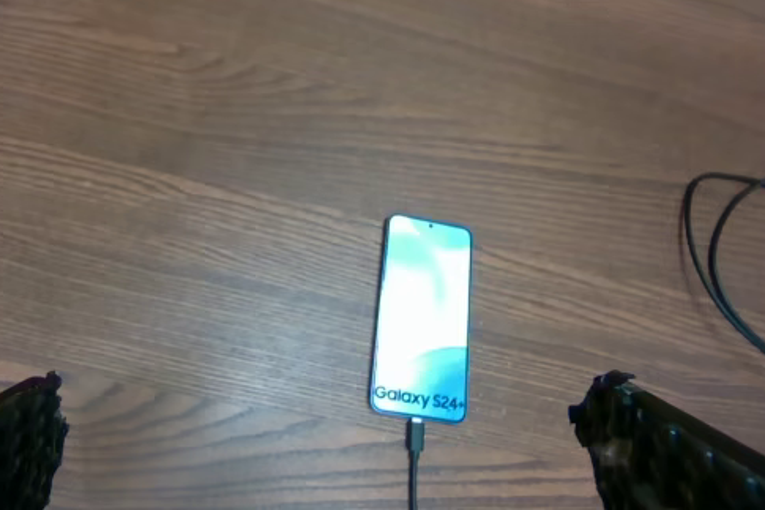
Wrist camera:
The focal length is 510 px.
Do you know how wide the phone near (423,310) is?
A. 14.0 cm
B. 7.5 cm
B. 7.5 cm
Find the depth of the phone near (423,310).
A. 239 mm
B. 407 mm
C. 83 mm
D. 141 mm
B. 407 mm
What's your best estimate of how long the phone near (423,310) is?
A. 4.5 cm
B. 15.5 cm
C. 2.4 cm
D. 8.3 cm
B. 15.5 cm
